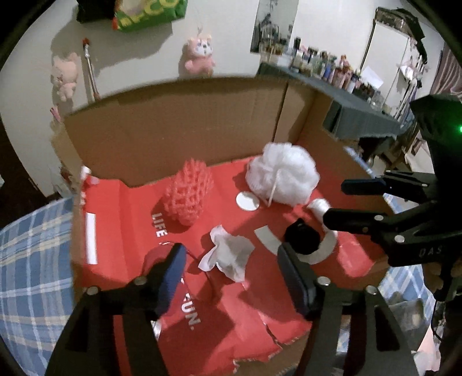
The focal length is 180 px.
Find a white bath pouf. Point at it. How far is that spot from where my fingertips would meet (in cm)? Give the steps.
Where the fingertips would meet: pixel (231, 247), depth ≈ 13.1 cm
White bath pouf: pixel (284, 178), depth ≈ 20.7 cm
Ahead = object depth − fingertip depth = 20.7 − 13.1 = 7.6 cm
Right of the fingertips ≈ 6.5 cm
Down from the fingertips ≈ -6.2 cm
Distance = √(ahead² + right² + down²) = √(7.6² + 6.5² + (-6.2)²) = 11.8 cm
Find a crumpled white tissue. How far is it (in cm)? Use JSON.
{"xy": [228, 256], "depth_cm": 17.1}
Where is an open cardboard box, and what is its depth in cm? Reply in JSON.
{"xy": [173, 136], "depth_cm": 20.0}
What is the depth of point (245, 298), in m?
0.16
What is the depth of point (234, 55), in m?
0.82
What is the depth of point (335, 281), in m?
0.18
